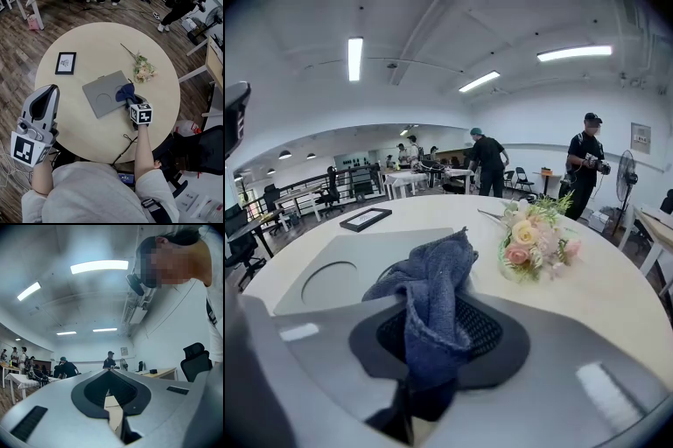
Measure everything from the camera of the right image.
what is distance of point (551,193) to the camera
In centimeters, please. 314.4 centimeters
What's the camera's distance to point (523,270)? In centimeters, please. 20.8 centimeters
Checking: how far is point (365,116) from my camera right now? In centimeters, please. 251.8 centimeters
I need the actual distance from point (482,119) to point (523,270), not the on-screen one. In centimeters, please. 552.6 centimeters
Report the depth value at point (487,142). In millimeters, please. 1760 millimeters
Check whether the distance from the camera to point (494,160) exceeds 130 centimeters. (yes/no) Yes
